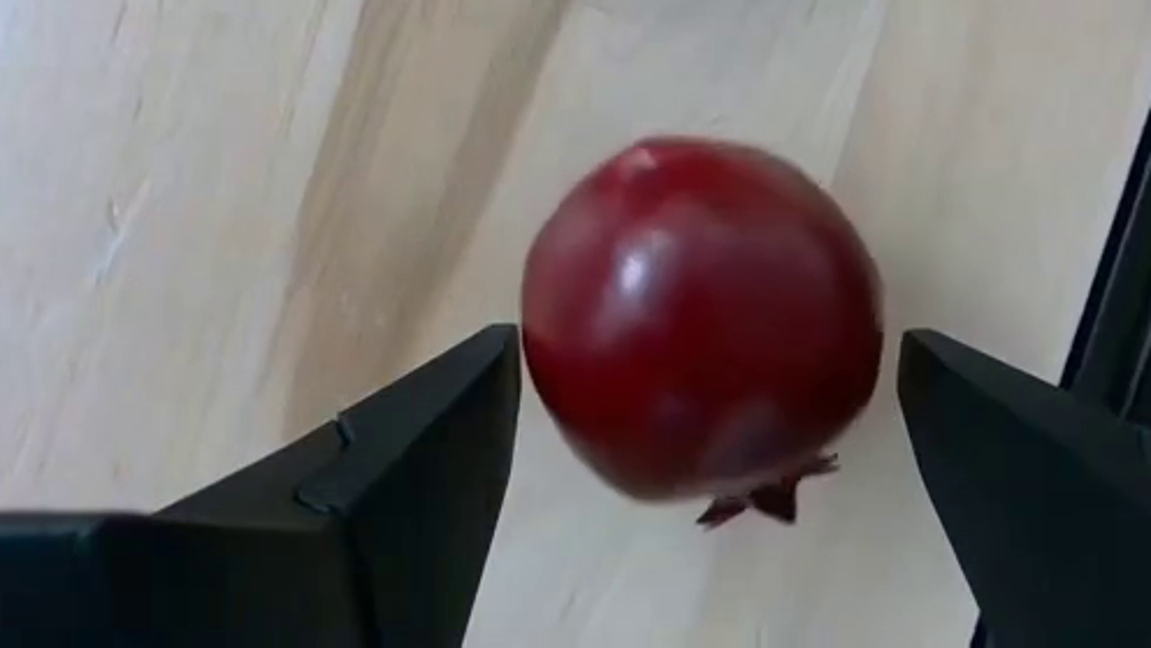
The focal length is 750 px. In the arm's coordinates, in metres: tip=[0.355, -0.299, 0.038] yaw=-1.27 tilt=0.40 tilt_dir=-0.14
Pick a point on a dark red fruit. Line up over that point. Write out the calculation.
Dark red fruit: pixel (701, 317)
Where the gripper would land: (707, 367)
Offset right in the image ≈ -0.004 m
Offset up in the image ≈ 0.010 m
Image right, in the arm's axes = (cos(yaw), sin(yaw)) = (cos(-1.27), sin(-1.27)) = (0.296, -0.955)
Image up, in the arm's axes = (-sin(yaw), cos(yaw)) = (0.955, 0.296)
Move = offset right × image right + offset up × image up = -0.004 × (0.296, -0.955) + 0.010 × (0.955, 0.296) = (0.008, 0.007) m
Goal = tip + move = (0.355, -0.299) + (0.008, 0.007) = (0.363, -0.292) m
Length of the move = √(0.008² + 0.007²) = 0.011 m
Lined up already (within 0.02 m)? 0.011 < 0.02, so yes
